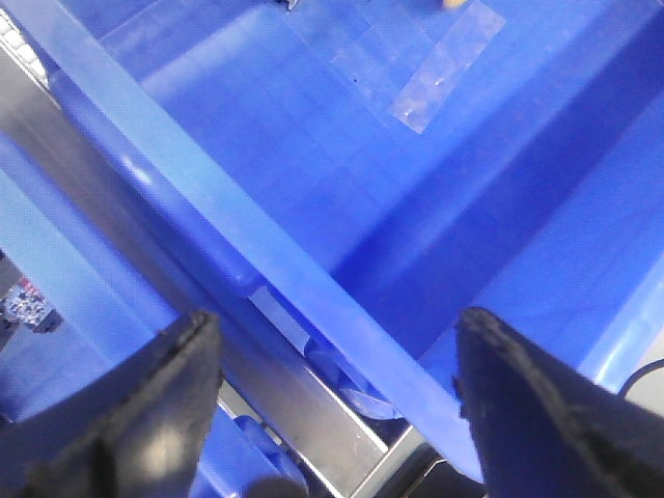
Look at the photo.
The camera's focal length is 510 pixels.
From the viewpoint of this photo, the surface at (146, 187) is 0.191 meters away.
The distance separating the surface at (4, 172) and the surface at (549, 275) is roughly 0.249 meters.
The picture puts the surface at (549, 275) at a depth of 0.273 meters.
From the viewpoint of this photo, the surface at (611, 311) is 0.186 meters away.
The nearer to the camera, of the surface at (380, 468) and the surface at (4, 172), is the surface at (4, 172).
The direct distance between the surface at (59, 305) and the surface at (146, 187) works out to 0.053 meters.
